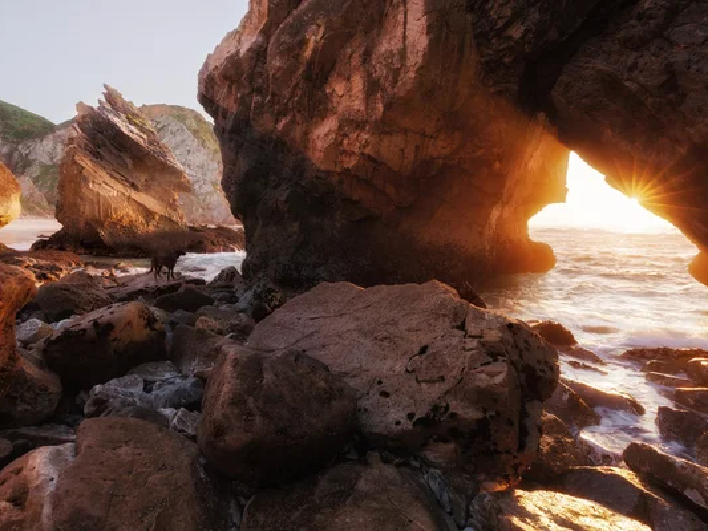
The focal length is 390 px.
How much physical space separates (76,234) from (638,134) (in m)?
22.2

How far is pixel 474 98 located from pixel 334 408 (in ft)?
22.3

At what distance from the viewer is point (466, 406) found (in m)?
2.48

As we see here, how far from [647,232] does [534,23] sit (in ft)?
124

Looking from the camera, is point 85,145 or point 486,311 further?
point 85,145

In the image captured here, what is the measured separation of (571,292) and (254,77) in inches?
401

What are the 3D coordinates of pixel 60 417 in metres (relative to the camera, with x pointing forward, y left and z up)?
(2.92, 2.25, -1.16)

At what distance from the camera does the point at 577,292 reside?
37.3 feet

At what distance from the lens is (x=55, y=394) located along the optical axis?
2919 millimetres

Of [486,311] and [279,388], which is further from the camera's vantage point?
[486,311]

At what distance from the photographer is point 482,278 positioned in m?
11.7

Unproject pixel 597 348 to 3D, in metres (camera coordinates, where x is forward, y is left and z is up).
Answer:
(6.58, -3.98, -1.36)

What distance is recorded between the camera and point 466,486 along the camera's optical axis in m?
2.38

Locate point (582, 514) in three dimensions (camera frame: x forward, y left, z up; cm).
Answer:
(221, -126, -138)

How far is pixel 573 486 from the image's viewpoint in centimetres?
275

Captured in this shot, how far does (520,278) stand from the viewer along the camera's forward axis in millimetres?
13845

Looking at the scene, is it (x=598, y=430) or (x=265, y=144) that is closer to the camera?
(x=598, y=430)

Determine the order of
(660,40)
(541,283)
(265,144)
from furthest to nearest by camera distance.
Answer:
(541,283) → (265,144) → (660,40)

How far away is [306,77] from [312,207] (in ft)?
8.78

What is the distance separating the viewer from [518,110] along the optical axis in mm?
7913

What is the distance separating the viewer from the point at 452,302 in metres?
3.16

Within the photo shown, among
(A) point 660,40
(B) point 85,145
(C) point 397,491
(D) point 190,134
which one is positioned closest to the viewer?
(C) point 397,491

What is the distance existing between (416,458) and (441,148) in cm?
671
